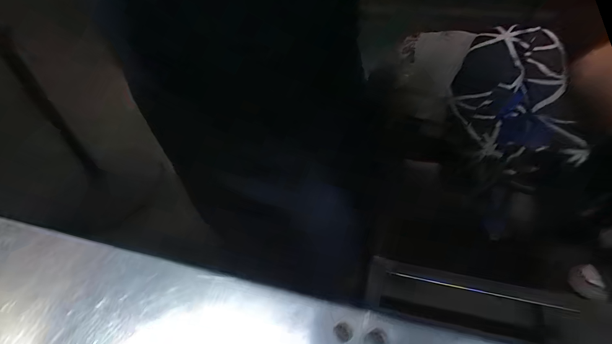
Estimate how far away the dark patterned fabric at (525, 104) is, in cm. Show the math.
Endpoints: (512, 25), (511, 161)
True span: about 21.1 cm
Span in pixels = sqrt((512 - 511)^2 + (161 - 25)^2) = 136 px
Focal length: about 340 px
Depth = focal length * true span / span in pixels = 340 * 21.1 / 136 = 52.8 cm
